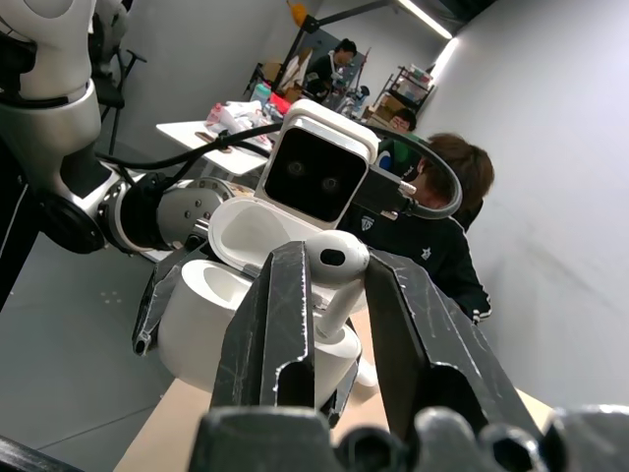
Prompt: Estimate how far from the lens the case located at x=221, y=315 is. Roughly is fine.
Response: About 10 cm.

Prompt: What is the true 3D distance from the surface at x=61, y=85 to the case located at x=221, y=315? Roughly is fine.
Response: 21 cm or so.

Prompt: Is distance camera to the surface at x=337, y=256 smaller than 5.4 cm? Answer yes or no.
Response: no

